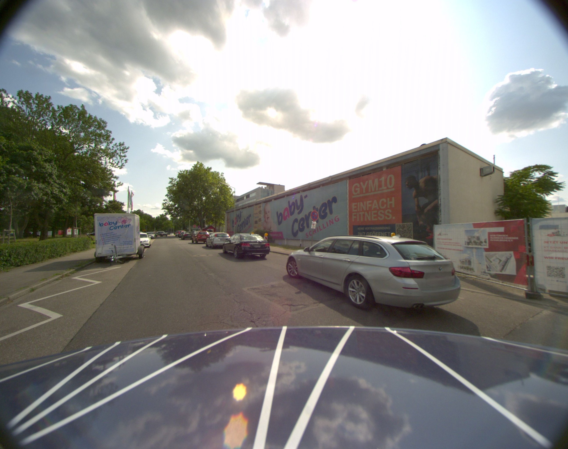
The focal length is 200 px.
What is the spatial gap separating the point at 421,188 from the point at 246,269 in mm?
12861

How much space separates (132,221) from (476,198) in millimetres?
22110

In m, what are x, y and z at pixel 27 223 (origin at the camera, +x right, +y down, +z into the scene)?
(-47.39, -0.52, 36.66)

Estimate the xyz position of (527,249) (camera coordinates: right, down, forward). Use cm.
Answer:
(603, 56, 496)

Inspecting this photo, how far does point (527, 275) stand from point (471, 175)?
1225 cm

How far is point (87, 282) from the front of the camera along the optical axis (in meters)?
6.83

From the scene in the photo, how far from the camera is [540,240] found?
4.88m

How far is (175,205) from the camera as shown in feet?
184

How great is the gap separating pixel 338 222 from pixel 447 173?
957 centimetres

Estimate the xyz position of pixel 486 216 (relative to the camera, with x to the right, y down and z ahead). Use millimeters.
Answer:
(15695, -786, 15531)

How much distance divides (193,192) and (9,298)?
55.5 metres

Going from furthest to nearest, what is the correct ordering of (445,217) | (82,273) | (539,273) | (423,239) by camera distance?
(423,239)
(445,217)
(82,273)
(539,273)

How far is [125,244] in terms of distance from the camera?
402 inches

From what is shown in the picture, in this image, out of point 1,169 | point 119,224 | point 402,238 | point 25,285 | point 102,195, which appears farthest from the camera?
point 102,195

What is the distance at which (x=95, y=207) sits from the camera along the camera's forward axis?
40417 mm

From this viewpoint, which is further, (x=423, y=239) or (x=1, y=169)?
(x=1, y=169)

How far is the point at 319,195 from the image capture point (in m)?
22.5

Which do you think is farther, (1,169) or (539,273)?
(1,169)

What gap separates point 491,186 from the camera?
53.4ft

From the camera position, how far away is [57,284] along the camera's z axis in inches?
267

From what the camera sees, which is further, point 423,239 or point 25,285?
point 423,239

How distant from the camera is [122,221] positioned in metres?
10.2

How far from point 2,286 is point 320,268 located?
9681mm
